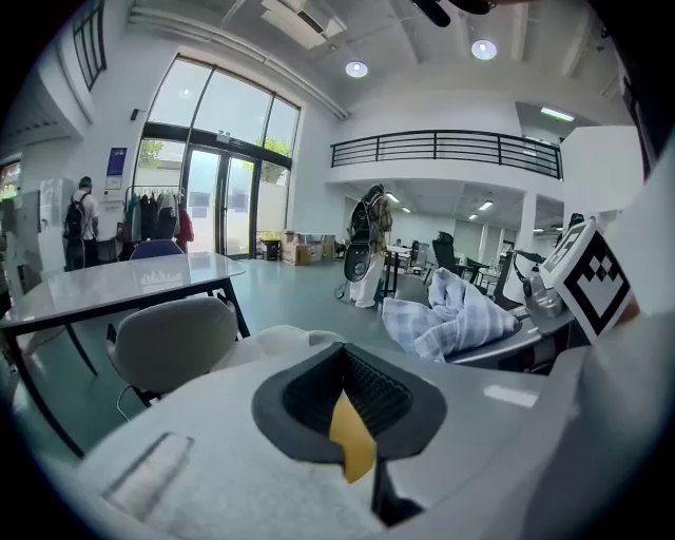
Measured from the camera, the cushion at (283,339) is 0.63 m away.
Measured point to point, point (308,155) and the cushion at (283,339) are 4.63 m apart.
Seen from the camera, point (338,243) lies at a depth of 5.48 m.
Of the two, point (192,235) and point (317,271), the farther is point (317,271).
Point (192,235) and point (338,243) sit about 4.17 m from each other.
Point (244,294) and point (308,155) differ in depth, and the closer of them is point (244,294).
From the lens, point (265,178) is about 3.33 m away.
